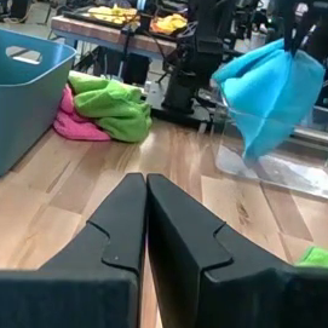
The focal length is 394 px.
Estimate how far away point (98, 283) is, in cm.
3.5
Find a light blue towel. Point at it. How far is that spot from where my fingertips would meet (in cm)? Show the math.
Where the fingertips would meet: at (149, 193), depth ≈ 11.0 cm
Light blue towel: at (273, 91), depth ≈ 52.7 cm
Forward = object depth - fingertip depth = 52.7 - 11.0 = 41.7 cm
Right of the fingertips ≈ 20.7 cm
Down from the fingertips ≈ -6.5 cm
Straight-line distance = √(forward² + right² + down²) = √(41.7² + 20.7² + (-6.5)²) = 47.0 cm
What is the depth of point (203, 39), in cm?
69.7
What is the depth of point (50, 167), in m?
0.498
